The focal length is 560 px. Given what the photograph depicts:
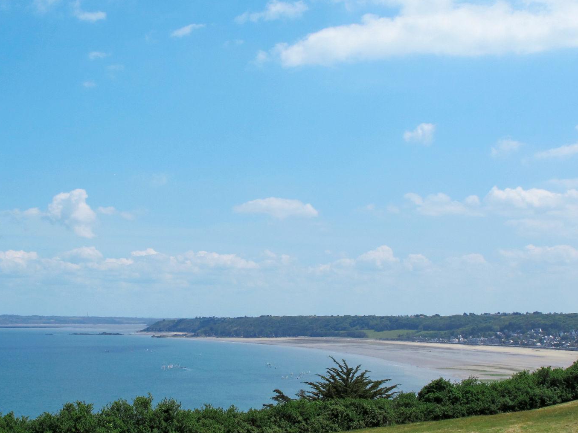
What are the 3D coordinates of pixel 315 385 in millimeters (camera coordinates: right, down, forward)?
(1536, 10058, 32636)

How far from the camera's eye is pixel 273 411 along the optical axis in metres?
25.0

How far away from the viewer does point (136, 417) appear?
2236 cm

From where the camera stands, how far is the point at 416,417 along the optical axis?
87.1ft

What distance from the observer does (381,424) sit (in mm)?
25678

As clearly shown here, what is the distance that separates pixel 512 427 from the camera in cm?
1995

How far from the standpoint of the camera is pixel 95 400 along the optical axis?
71966 mm

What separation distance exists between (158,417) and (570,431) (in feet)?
48.4

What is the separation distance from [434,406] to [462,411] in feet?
4.13

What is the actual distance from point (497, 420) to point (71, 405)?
17436 millimetres

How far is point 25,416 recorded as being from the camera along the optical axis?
21.0 meters

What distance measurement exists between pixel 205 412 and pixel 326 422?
548cm

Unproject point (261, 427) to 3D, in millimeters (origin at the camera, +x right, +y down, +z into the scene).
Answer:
(-1250, 9382, 24054)

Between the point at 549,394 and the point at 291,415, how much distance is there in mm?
13431

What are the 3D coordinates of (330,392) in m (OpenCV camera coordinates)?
(2.32, 10.19, 31.68)

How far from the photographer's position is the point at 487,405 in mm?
27123

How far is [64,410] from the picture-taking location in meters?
22.0

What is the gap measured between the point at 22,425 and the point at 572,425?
19708 millimetres
